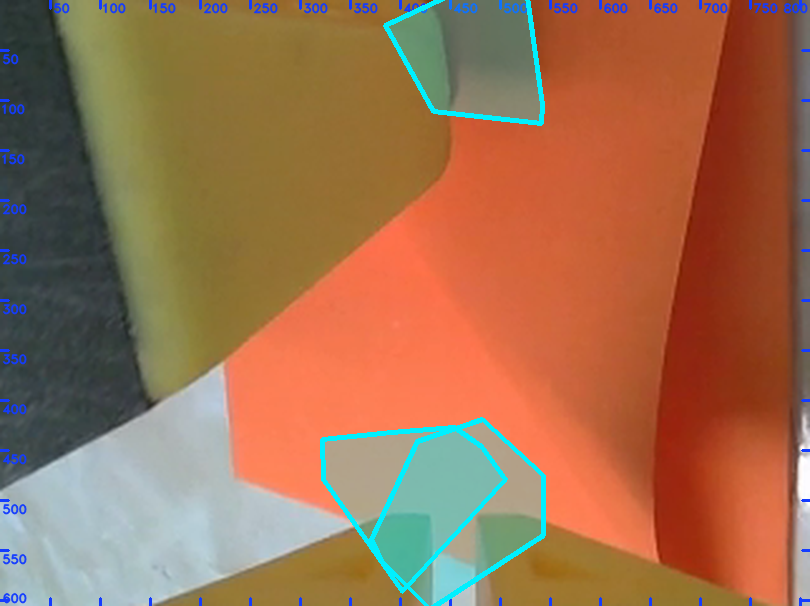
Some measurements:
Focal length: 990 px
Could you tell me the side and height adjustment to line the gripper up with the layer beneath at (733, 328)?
1.2 inches to the right, then 0.4 inches up

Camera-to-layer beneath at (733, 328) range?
4.3 inches

